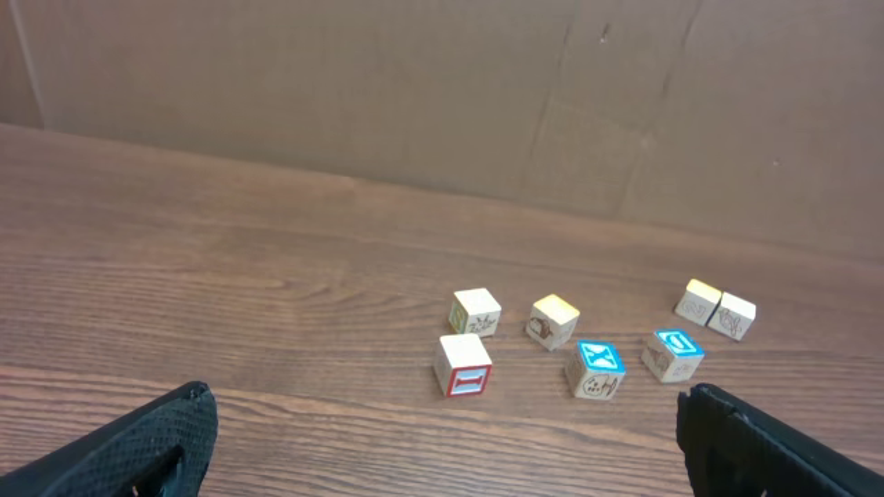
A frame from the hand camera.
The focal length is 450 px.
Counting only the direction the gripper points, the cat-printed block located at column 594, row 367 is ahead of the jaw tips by 7.1 inches.
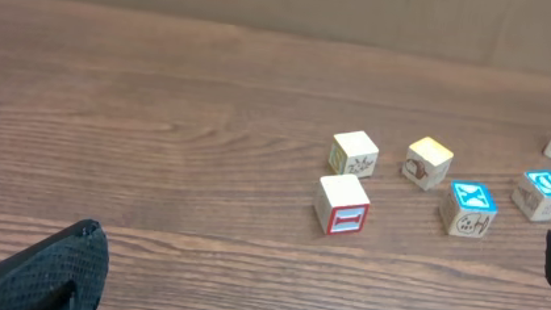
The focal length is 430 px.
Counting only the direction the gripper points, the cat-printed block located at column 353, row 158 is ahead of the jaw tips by 8.8 inches.
